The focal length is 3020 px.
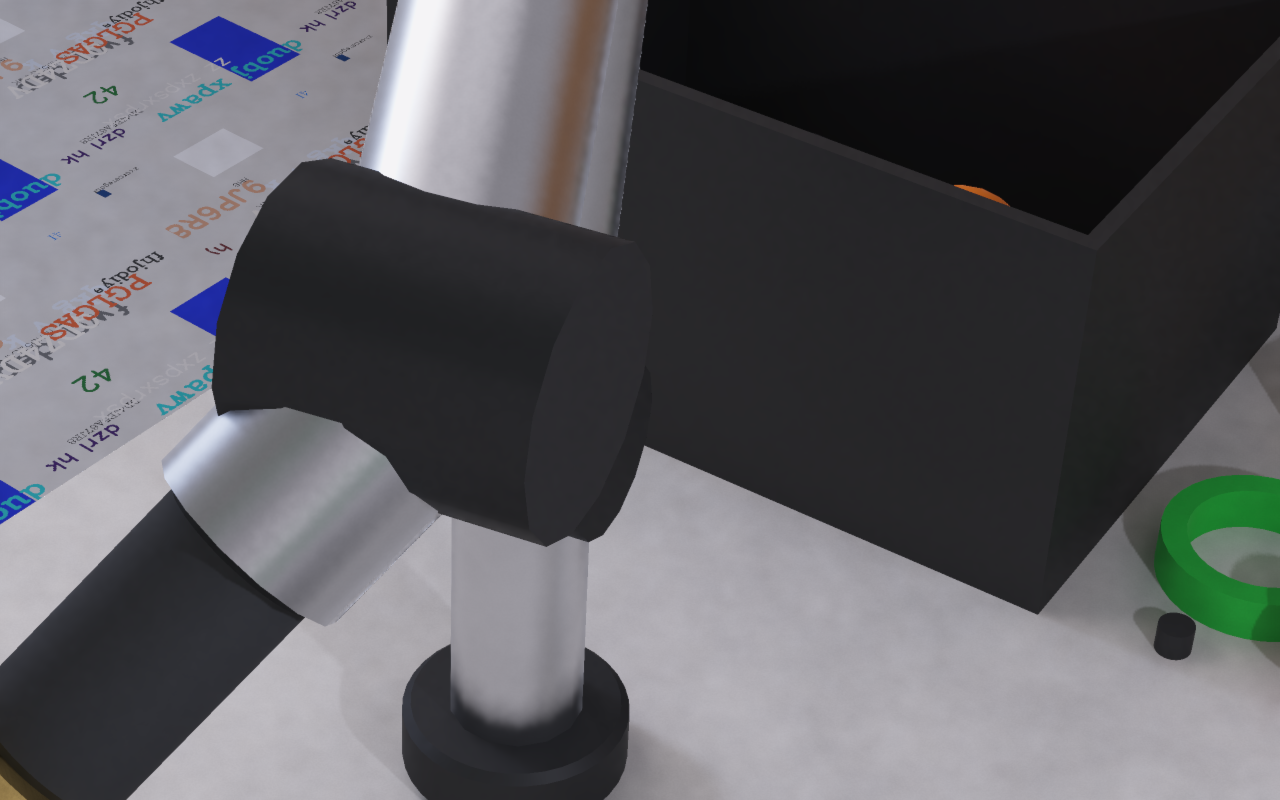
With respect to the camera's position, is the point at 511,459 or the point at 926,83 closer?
the point at 511,459

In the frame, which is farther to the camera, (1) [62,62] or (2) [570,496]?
(1) [62,62]

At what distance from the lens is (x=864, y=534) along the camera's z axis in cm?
154.3

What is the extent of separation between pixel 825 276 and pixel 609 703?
0.785 feet

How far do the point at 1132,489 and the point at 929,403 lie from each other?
0.516 feet

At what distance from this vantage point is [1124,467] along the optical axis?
154.2 cm

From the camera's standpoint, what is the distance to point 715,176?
147.6cm

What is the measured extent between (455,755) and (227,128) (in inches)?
78.72

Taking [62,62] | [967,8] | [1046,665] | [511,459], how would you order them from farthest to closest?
[62,62] → [967,8] → [1046,665] → [511,459]

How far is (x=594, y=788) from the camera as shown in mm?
1371

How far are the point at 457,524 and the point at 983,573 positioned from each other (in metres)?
0.324

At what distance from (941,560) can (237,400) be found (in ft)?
2.655

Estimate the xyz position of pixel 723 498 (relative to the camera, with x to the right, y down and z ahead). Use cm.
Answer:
(4.3, 5.1, 156.7)

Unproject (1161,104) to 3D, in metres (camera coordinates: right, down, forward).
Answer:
(0.288, -0.163, 1.665)

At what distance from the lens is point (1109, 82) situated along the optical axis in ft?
5.502

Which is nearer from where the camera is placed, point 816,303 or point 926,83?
point 816,303

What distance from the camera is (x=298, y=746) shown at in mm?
1408

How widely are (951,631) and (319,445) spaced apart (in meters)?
0.786

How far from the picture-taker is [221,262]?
306.9cm

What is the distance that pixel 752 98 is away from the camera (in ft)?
5.988

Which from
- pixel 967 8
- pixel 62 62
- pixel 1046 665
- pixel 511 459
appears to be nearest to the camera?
pixel 511 459

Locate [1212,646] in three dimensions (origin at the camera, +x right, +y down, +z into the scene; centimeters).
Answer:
(28.3, 12.2, 149.1)

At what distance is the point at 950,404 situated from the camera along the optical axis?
4.810ft
